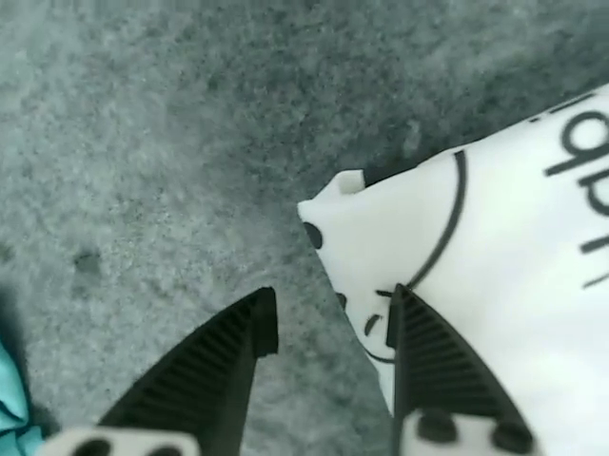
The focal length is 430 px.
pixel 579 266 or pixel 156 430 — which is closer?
pixel 156 430

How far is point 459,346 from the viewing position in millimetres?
103

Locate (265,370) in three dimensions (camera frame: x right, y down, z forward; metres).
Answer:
(-0.013, 0.062, 0.185)

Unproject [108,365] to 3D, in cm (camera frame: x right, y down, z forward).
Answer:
(-8.2, 6.2, 19.1)

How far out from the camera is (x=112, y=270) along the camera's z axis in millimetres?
174

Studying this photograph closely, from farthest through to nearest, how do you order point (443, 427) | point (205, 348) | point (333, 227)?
1. point (333, 227)
2. point (205, 348)
3. point (443, 427)

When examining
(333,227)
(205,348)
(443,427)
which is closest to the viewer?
(443,427)

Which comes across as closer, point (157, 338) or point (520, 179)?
point (520, 179)

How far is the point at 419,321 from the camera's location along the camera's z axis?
0.114 meters

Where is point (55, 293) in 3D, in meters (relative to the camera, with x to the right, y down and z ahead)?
(-0.099, 0.028, 0.180)

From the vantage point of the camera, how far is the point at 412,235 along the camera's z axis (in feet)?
0.458

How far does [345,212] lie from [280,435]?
0.382 feet

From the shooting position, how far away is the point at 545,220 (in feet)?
0.430

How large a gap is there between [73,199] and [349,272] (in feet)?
0.350

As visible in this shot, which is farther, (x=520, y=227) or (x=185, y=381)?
(x=520, y=227)

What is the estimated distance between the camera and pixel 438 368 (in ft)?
0.312

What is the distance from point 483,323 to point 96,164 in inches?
5.69

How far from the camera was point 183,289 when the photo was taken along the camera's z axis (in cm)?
17.4

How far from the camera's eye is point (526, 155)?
0.127 metres

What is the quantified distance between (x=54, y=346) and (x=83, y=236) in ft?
0.186

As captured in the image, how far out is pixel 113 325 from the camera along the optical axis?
18.3 centimetres

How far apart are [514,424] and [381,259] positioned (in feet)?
0.240

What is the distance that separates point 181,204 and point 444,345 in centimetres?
10.4
